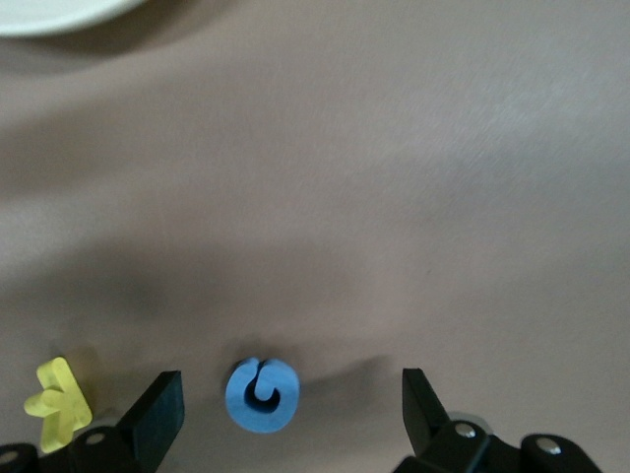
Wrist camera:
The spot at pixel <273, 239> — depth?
about 165 mm
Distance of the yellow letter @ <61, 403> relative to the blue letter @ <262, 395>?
about 86 mm
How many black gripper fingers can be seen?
Two fingers
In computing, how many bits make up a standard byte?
Eight bits
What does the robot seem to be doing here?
It seems to be moving to pick up a small foam shape from the surface.
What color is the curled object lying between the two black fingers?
Blue
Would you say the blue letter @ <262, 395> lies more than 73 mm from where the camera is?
yes
